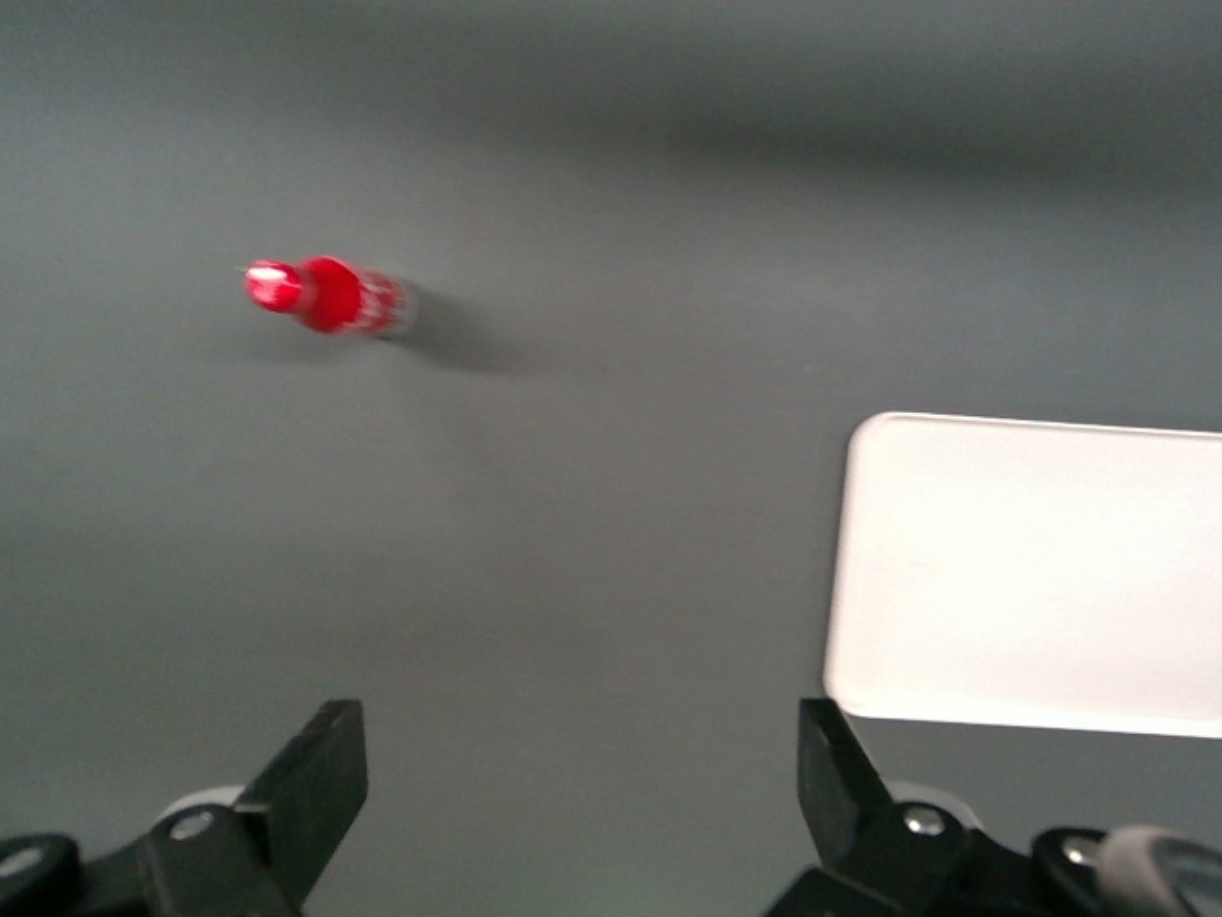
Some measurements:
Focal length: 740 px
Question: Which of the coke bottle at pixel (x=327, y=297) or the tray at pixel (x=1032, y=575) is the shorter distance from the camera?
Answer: coke bottle

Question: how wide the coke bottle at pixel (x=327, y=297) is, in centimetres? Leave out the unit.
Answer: 4.7

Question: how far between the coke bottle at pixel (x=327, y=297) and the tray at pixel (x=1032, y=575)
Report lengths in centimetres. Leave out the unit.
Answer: 55.7

